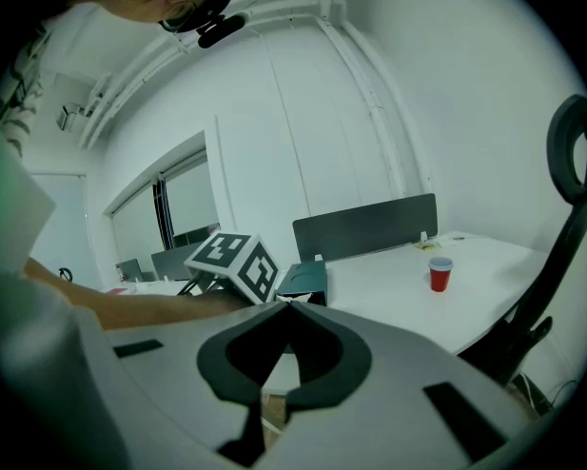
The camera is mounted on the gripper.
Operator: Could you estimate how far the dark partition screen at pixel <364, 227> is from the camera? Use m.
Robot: 0.683
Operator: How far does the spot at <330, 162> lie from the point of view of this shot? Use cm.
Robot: 75.8
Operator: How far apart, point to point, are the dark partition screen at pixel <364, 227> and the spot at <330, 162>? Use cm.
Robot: 41.6
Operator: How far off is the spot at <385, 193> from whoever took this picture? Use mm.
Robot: 753
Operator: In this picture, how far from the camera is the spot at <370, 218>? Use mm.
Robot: 670
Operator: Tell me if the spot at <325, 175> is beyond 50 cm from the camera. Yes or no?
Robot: Yes.
